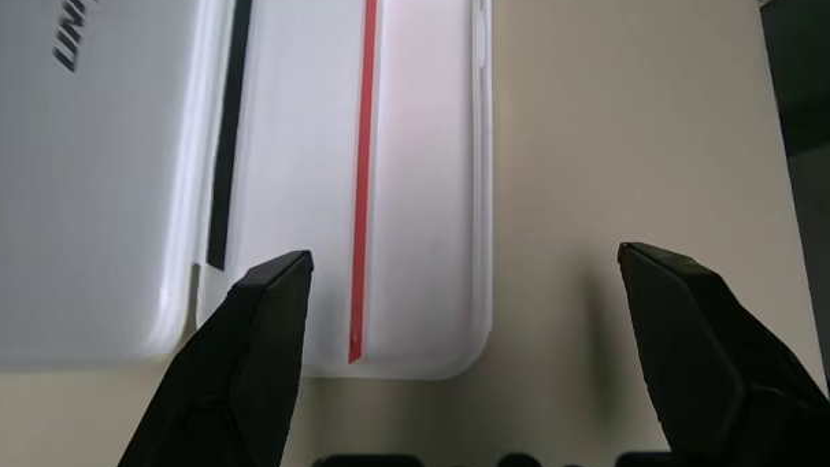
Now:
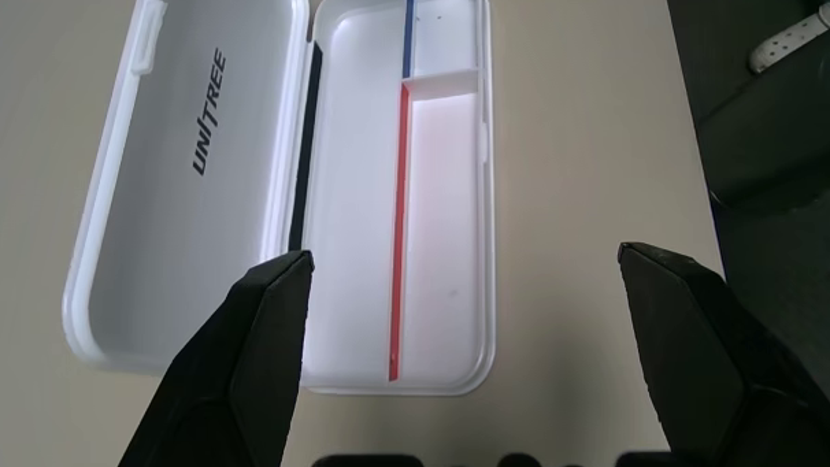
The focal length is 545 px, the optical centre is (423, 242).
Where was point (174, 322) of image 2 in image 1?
[27, 291]
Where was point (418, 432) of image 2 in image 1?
[388, 427]
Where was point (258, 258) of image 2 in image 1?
[172, 194]
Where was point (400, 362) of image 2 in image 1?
[364, 336]
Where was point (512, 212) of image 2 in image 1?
[516, 138]
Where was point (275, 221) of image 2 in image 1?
[196, 144]
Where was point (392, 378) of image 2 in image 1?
[353, 357]
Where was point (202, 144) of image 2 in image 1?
[70, 24]
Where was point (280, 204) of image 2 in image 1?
[202, 122]
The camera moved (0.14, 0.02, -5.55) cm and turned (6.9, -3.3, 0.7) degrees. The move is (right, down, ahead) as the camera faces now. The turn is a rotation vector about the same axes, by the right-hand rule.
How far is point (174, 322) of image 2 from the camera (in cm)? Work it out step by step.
In image 1: (27, 291)
Lens distortion: small
Corrected for the turn = (27, 291) rotated by (-6.9, 3.3, -0.7) degrees = (67, 360)
Disparity in x = 67 - 174 = -107 px
Pixels from centre = 67 - 423 = -356 px
Depth = (focal length * move right - pixels from centre * move ahead) / disparity = (545 * 0.14 - (-356) * (-5.55)) / (-107) = (76.3 - 1975.8) / (-107) = -1899.5 / (-107) = 17.8 cm
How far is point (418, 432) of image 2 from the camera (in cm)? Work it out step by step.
In image 1: (388, 427)
Lens distortion: small
Corrected for the turn = (388, 427) rotated by (-6.9, 3.3, -0.7) degrees = (421, 504)
Disparity in y = 504 - 432 = 72 px
Pixels from centre = 504 - 242 = 262 px
Depth = (focal length * move down - pixels from centre * move ahead) / disparity = (545 * 0.02 - 262 * (-5.55)) / 72 = (10.9 - (-1454.1)) / 72 = 1465 / 72 = 20.3 cm
